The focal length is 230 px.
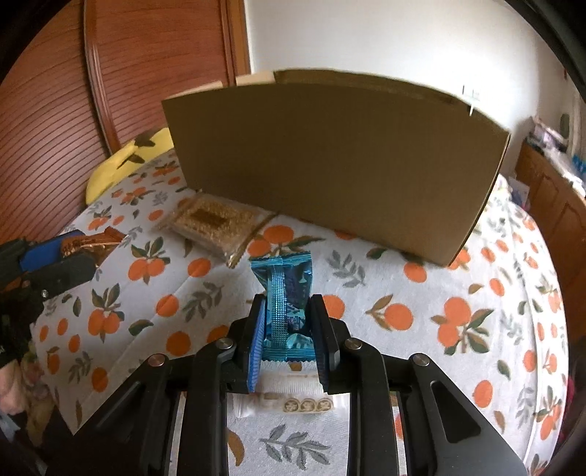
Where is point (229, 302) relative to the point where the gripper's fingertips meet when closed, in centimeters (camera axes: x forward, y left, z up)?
(2.3, 4.2, -0.6)

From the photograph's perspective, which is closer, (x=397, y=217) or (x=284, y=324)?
(x=284, y=324)

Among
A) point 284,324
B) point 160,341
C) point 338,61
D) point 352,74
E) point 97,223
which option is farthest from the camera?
point 338,61

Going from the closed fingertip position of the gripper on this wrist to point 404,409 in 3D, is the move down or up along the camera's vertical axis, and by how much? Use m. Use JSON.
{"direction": "down", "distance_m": 0.020}

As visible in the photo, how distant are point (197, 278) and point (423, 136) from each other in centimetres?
18.8

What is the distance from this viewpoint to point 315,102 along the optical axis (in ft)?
0.401

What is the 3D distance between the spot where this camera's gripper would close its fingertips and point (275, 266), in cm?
2.4

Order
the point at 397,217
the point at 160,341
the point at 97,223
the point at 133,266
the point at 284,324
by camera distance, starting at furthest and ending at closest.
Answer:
the point at 97,223 > the point at 133,266 > the point at 397,217 > the point at 160,341 > the point at 284,324

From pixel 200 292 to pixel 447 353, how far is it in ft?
0.598

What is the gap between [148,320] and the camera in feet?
0.457

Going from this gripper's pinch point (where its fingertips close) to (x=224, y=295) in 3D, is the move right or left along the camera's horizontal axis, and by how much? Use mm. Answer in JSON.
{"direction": "left", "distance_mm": 47}

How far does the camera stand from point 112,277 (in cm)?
16.9

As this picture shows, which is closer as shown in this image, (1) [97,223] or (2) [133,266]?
(2) [133,266]

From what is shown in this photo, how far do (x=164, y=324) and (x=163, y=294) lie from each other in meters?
0.027

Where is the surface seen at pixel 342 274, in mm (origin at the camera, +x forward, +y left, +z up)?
(163, -41, -24)

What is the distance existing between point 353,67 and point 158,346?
2038mm

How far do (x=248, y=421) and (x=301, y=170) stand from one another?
0.174m

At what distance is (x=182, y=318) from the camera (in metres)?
0.142

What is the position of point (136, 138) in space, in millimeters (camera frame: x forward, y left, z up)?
(517, 458, 314)

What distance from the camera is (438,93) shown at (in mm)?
215

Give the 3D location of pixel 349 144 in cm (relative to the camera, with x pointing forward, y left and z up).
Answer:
(13.3, -4.0, 6.4)

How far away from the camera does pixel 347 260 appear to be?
0.172 metres

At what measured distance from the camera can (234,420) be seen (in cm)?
9.4

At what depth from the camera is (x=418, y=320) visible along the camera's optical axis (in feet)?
0.425

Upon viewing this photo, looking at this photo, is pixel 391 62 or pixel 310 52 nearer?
pixel 391 62

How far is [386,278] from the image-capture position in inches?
6.19

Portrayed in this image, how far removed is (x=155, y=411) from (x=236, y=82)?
0.353m
